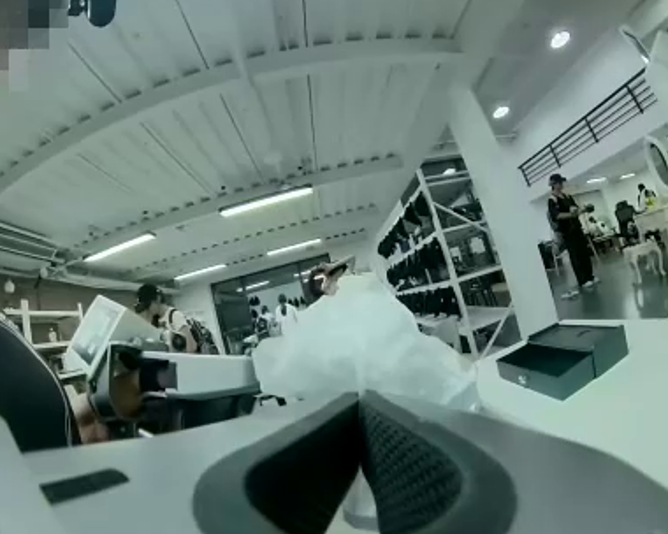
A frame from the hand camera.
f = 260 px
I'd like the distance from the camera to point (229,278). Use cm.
464.1 centimeters or so.
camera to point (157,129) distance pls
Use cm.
The depth is 193.9 centimeters.
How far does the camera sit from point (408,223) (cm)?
268.7 centimeters or so.
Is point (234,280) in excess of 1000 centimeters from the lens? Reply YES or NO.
NO.
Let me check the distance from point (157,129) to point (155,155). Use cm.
38.6 centimeters
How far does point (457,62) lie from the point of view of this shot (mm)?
About 1688 millimeters.
